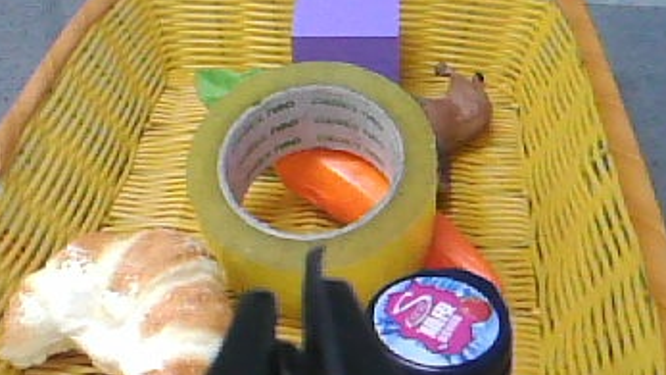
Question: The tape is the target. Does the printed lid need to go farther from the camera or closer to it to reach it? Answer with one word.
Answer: farther

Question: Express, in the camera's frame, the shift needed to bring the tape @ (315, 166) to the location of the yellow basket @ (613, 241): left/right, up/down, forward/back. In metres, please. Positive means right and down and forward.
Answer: 0.120, 0.026, -0.076

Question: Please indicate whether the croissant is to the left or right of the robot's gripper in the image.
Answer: left

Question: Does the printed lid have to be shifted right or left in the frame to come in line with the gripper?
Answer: left

